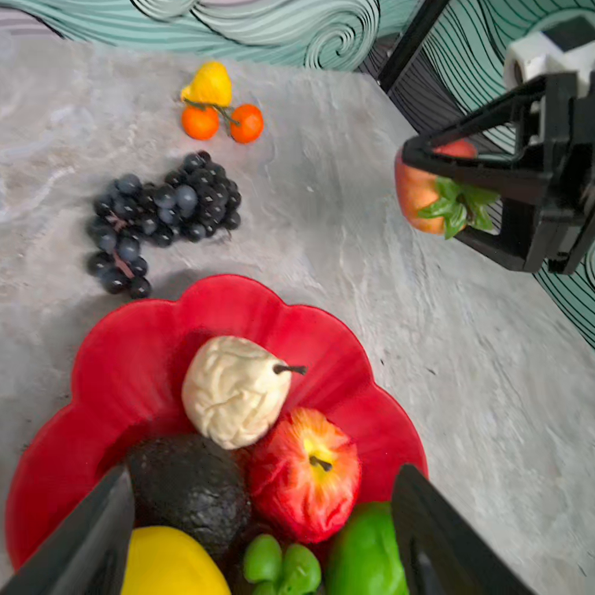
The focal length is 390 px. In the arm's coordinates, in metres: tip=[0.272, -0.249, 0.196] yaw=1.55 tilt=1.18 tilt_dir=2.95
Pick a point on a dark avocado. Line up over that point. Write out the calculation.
Dark avocado: pixel (189, 487)
Spot straight below the gripper: (165, 532)
Gap right in the picture ≈ 0.014 m
Gap up in the picture ≈ 0.021 m
Picture right, in the arm's axes = (cos(yaw), sin(yaw)) = (cos(1.55), sin(1.55)) = (0.021, 1.000)
Picture up, in the arm's axes = (-sin(yaw), cos(yaw)) = (-1.000, 0.021)
Move = gap right × picture right + gap up × picture up = 0.014 × (0.021, 1.000) + 0.021 × (-1.000, 0.021) = (-0.021, 0.014) m
New position = tip + move = (0.272, -0.249) + (-0.021, 0.014) = (0.251, -0.235) m
Distance to move = √((-0.021)² + 0.014²) = 0.025 m
Lined up already (within 0.02 m)? 0.025 ≥ 0.02, so no
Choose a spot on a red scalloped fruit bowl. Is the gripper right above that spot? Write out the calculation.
Red scalloped fruit bowl: pixel (136, 364)
Spot straight below the gripper: (165, 532)
Gap right in the picture ≈ -0.026 m
Gap up in the picture ≈ 0.089 m
Picture right, in the arm's axes = (cos(yaw), sin(yaw)) = (cos(1.55), sin(1.55)) = (0.021, 1.000)
Picture up, in the arm's axes = (-sin(yaw), cos(yaw)) = (-1.000, 0.021)
Move = gap right × picture right + gap up × picture up = -0.026 × (0.021, 1.000) + 0.089 × (-1.000, 0.021) = (-0.090, -0.024) m
New position = tip + move = (0.272, -0.249) + (-0.090, -0.024) = (0.182, -0.273) m
Distance to move = √((-0.090)² + (-0.024)²) = 0.093 m
Lined up (within 0.02 m)? 0.093 ≥ 0.02, so no
